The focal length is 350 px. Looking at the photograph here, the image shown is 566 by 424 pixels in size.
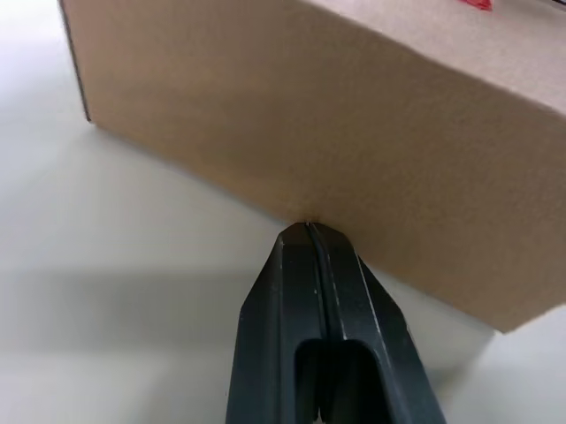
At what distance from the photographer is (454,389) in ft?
0.30

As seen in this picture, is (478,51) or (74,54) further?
(74,54)

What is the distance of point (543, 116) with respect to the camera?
0.189 feet

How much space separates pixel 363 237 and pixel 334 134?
0.097 feet

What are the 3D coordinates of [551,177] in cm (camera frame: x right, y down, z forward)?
(5.0, -0.7, 6.3)

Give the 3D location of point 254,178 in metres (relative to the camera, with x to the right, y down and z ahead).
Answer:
(-0.008, -0.010, 0.097)

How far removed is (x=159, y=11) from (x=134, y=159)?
0.169 ft

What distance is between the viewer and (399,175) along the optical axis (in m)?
0.07

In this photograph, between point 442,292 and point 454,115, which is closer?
point 454,115

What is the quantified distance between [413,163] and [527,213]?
25 mm

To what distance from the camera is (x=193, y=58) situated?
8.0 cm

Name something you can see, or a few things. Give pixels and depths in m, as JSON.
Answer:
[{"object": "plain cardboard", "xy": [355, 124], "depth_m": 0.071}]

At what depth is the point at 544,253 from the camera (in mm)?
75

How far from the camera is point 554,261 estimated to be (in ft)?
0.25

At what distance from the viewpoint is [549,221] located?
0.228 ft

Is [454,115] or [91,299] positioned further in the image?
[91,299]

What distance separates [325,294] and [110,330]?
0.06 meters

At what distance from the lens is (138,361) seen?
0.271 feet
